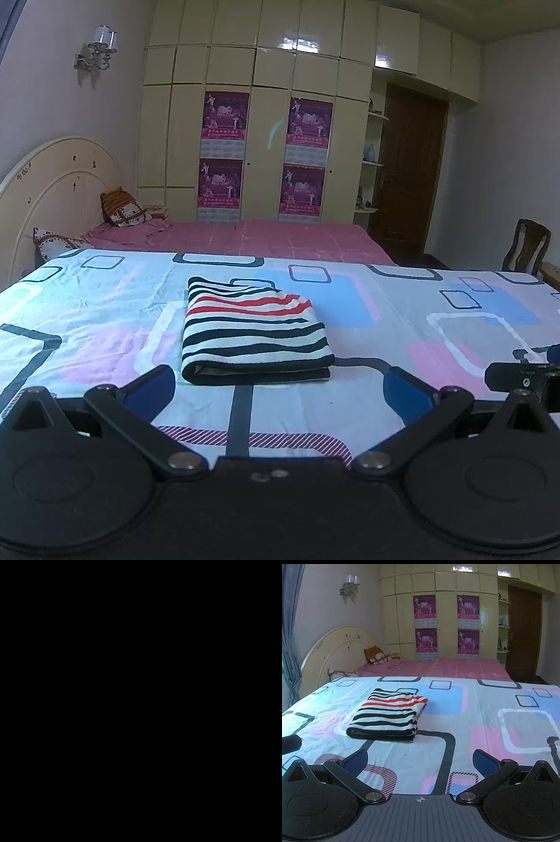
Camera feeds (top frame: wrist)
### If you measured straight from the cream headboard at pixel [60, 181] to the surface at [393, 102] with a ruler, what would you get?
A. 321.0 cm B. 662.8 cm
A

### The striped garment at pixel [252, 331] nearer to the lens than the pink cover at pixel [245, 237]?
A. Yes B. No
A

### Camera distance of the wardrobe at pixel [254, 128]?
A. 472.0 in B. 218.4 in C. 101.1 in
C

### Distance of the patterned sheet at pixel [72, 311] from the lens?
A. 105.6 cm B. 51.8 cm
B

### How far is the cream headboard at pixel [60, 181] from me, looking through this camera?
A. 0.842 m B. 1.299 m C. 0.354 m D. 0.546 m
B

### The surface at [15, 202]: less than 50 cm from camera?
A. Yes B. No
B

